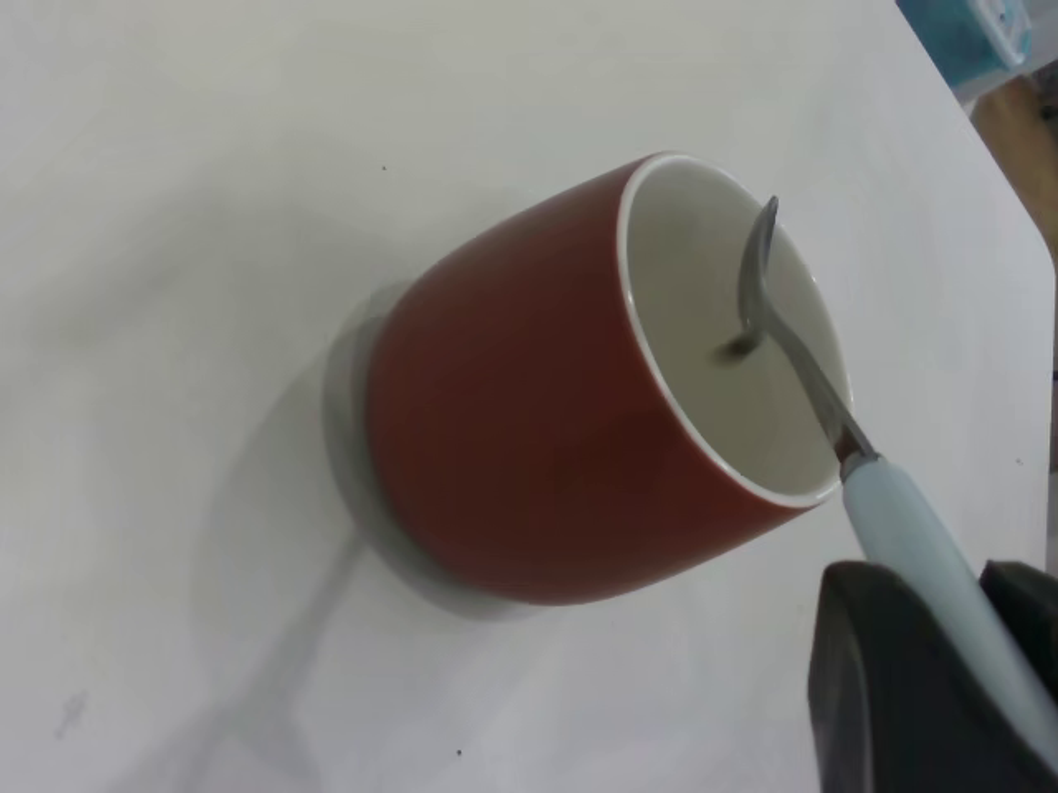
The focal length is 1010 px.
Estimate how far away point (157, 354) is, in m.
0.215
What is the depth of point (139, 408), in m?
0.209
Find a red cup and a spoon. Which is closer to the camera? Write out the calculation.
Red cup: pixel (529, 446), depth ≈ 20.0 cm
Spoon: pixel (924, 529), depth ≈ 12.7 cm
Compare the depths: 12.7 < 20.0
Closer: spoon
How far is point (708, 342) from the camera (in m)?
0.246
